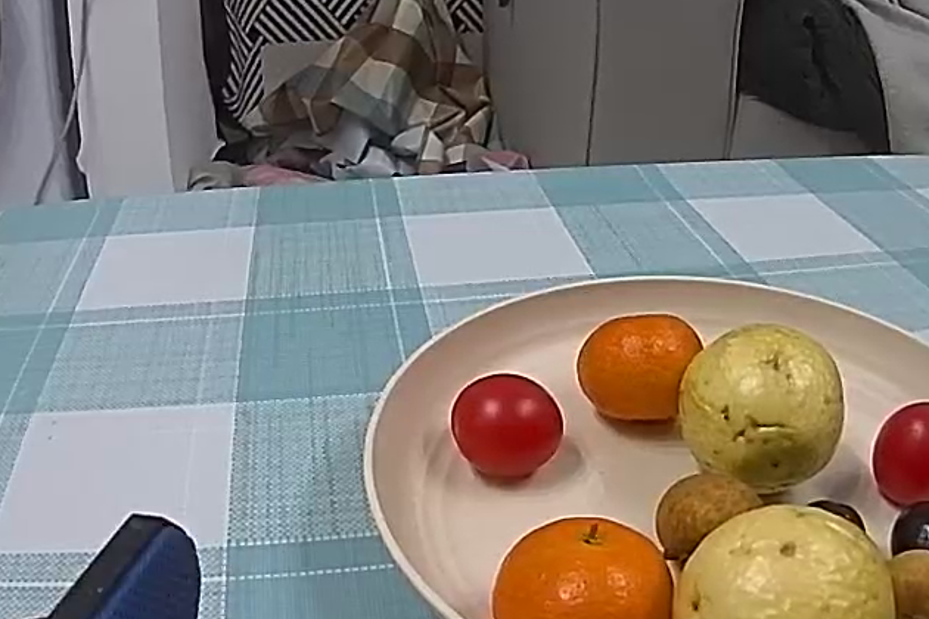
Is the green-yellow fruit seen at x=783, y=604 farther from the camera than the red tomato seen at x=505, y=419, or is it the other way around?
=> The red tomato
Width across the red tomato seen at x=505, y=419, please.
=> 0.031 m
Along the viewing direction, how far away is the cream plate?
=> 0.240 m
